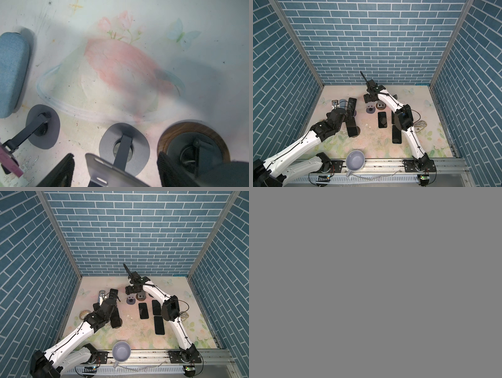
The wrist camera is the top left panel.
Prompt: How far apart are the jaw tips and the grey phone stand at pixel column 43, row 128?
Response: 7.0 inches

